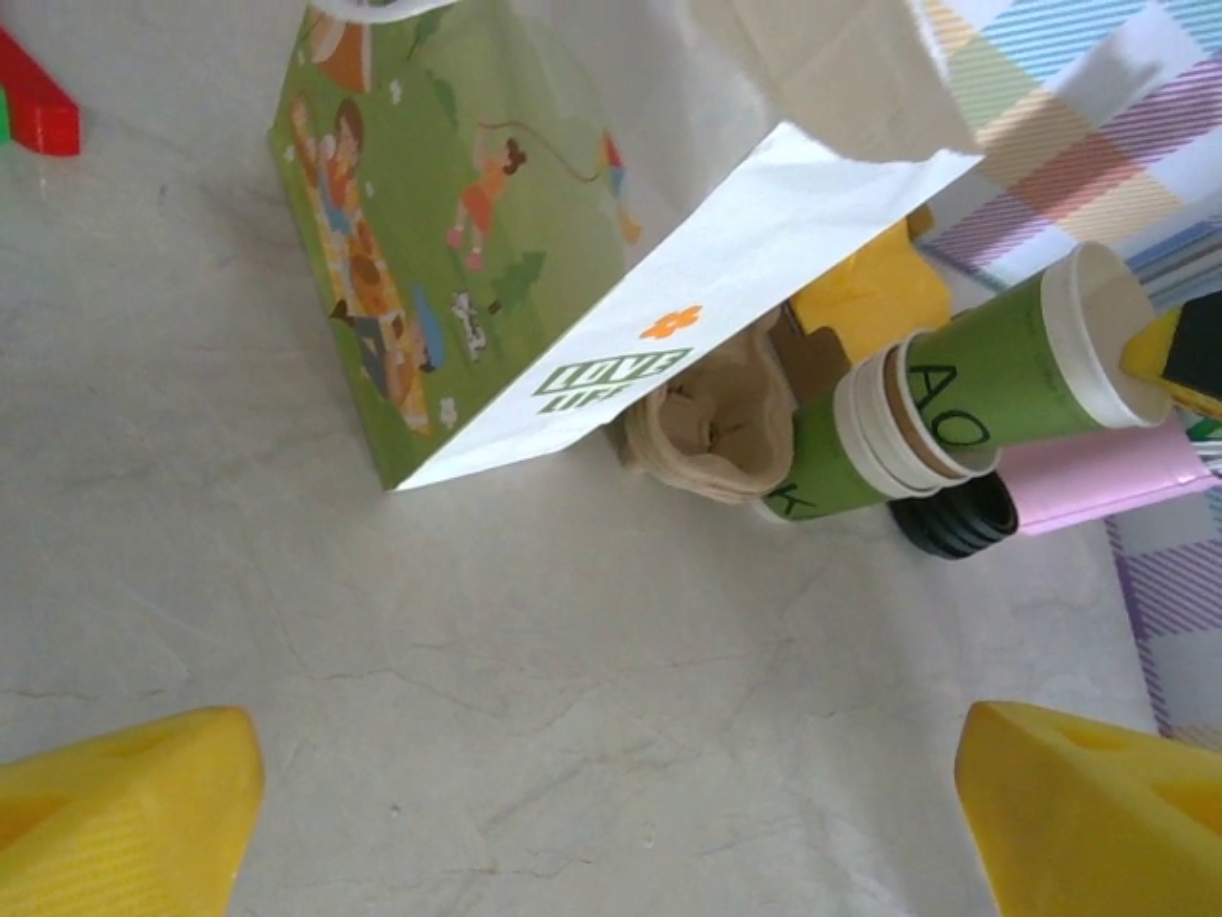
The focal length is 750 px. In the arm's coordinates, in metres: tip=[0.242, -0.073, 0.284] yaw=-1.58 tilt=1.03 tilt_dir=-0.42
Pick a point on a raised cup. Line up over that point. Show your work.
Raised cup: at (1041, 352)
Spot straight below the gripper: (233, 798)
Gap right in the picture: about 0.268 m
Gap up in the picture: about 0.180 m
Picture right, in the arm's axes = (cos(yaw), sin(yaw)) = (cos(-1.58), sin(-1.58)) = (-0.009, -1.000)
Picture up, in the arm's axes = (-sin(yaw), cos(yaw)) = (1.000, -0.009)
Move = gap right * picture right + gap up * picture up = 0.268 * (-0.009, -1.000) + 0.180 * (1.000, -0.009) = (0.178, -0.270) m
New position = tip + move = (0.242, -0.073) + (0.178, -0.270) = (0.420, -0.343) m
Distance to move = sqrt(0.178^2 + (-0.270)^2) = 0.323 m
Lined up already (within 0.02 m)? 0.323 >= 0.02, so no
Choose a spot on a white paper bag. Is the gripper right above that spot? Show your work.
White paper bag: at (573, 285)
Spot straight below the gripper: (233, 798)
Gap right in the picture: about 0.043 m
Gap up in the picture: about 0.143 m
Picture right, in the arm's axes = (cos(yaw), sin(yaw)) = (cos(-1.58), sin(-1.58)) = (-0.009, -1.000)
Picture up, in the arm's axes = (-sin(yaw), cos(yaw)) = (1.000, -0.009)
Move = gap right * picture right + gap up * picture up = 0.043 * (-0.009, -1.000) + 0.143 * (1.000, -0.009) = (0.143, -0.044) m
New position = tip + move = (0.242, -0.073) + (0.143, -0.044) = (0.385, -0.117) m
Distance to move = sqrt(0.143^2 + (-0.044)^2) = 0.150 m
Lined up (within 0.02 m)? 0.150 >= 0.02, so no
